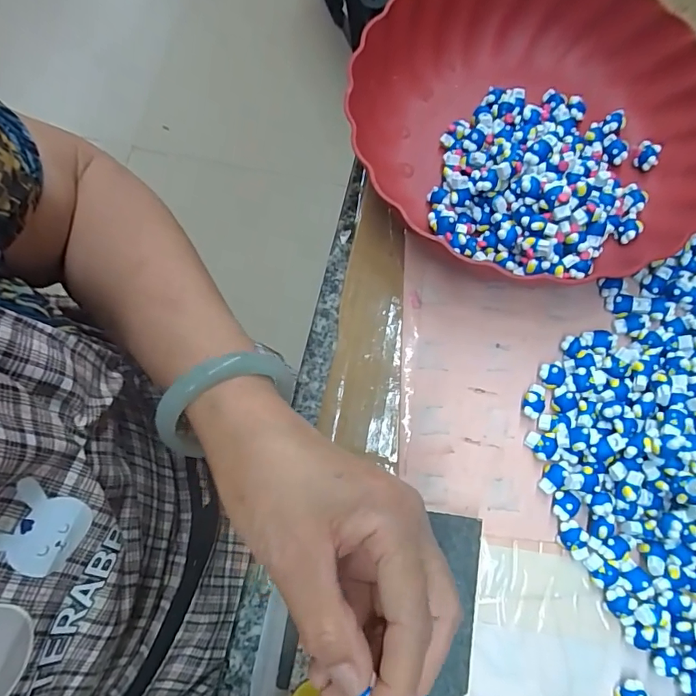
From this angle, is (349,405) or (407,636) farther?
(349,405)

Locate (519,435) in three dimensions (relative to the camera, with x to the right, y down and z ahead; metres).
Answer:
(0.108, 0.055, 0.277)

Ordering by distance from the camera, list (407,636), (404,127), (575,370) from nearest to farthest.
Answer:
(407,636) < (575,370) < (404,127)

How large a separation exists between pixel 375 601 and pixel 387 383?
133mm

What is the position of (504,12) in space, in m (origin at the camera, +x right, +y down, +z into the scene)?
(0.120, -0.248, 0.368)

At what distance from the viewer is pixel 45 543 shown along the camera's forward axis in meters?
0.194

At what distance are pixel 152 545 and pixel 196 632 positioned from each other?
0.228 feet

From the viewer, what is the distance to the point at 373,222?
0.342 meters

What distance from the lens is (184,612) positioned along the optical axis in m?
0.294

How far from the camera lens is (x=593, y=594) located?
0.244 meters

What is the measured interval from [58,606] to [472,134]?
35.9 centimetres

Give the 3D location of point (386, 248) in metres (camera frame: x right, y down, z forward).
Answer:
(0.029, -0.067, 0.330)

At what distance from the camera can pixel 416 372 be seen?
29.6cm

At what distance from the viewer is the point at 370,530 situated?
0.540ft

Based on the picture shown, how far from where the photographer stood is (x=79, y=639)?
0.207 metres

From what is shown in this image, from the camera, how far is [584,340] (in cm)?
28.7

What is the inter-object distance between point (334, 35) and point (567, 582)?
1.909 m

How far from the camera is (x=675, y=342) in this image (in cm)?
28.2

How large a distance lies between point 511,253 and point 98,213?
0.246 meters

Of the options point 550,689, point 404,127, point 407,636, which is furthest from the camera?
point 404,127

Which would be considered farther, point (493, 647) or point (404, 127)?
point (404, 127)

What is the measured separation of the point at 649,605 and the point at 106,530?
28.2 centimetres

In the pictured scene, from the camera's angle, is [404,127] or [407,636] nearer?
[407,636]
